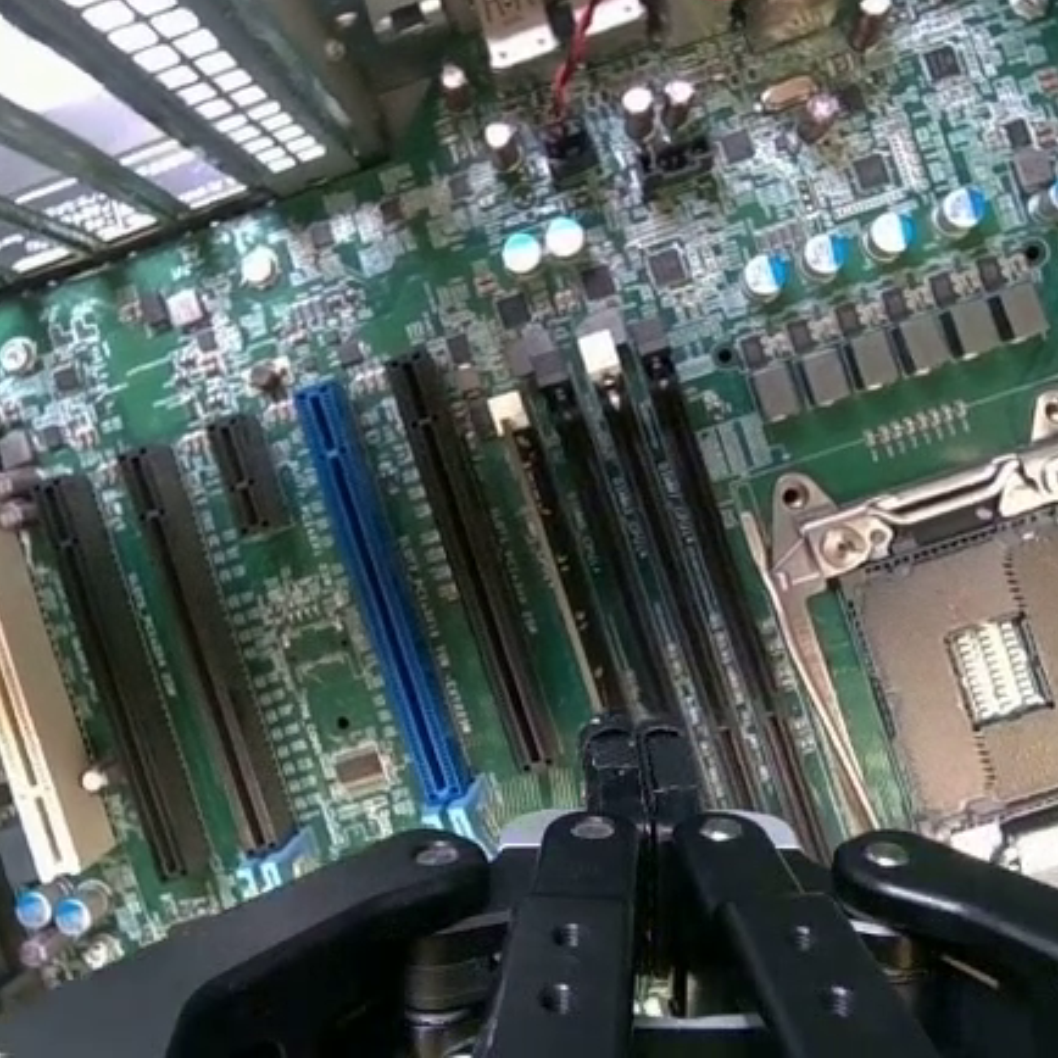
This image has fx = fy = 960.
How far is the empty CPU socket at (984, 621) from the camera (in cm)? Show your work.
Real size ≈ 7.6 cm
Edges: (939, 474), (1049, 833)
Size in pixels = √((1049 - 939)² + (833 - 474)²) = 375 px
Distance = focal length × real size / size in pixels = 960 × 7.6 / 375 = 19.5 cm
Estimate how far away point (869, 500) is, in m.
0.194
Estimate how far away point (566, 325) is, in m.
0.203
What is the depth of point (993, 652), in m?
0.196
